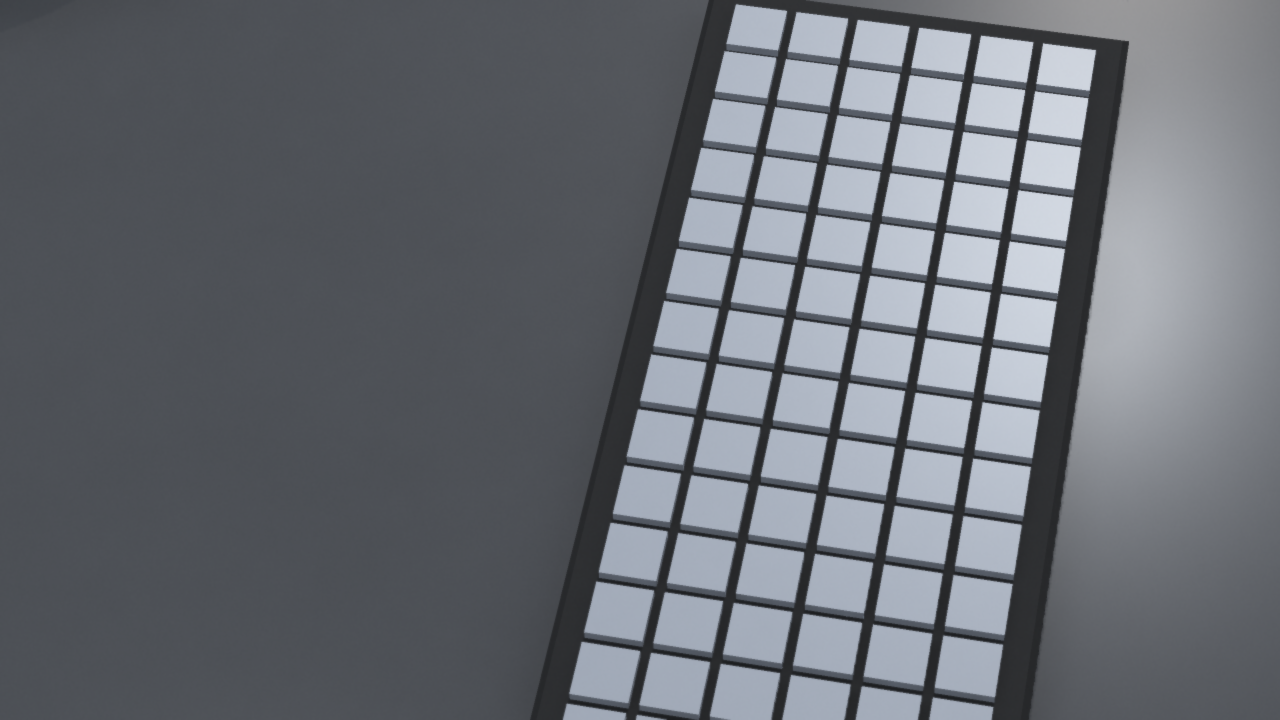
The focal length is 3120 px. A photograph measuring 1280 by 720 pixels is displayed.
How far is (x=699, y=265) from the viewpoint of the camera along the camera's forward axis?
90.8 centimetres

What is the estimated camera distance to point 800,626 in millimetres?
842

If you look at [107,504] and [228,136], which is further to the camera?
[228,136]

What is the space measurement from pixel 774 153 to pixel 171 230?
0.602 feet

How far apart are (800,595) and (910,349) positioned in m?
0.085

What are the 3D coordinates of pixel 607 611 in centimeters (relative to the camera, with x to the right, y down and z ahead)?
(-0.9, 6.8, 84.4)

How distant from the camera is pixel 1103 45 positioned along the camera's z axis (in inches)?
37.49

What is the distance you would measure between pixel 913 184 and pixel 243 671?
9.55 inches

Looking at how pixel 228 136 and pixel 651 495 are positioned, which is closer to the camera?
pixel 651 495

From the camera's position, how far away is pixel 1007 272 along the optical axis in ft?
2.959

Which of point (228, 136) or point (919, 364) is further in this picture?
point (228, 136)

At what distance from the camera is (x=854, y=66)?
3.121ft

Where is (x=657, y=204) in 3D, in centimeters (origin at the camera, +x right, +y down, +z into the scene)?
(0.5, -4.7, 94.2)

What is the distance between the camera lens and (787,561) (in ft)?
2.789

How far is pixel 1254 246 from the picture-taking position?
0.925 meters

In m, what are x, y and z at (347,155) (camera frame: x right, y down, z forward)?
(-0.090, -0.063, 0.958)

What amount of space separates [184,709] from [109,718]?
0.020 meters

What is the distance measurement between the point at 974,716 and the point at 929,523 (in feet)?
0.198

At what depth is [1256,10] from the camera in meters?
0.976

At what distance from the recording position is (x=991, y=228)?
35.87 inches

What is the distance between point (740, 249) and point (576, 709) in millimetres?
159
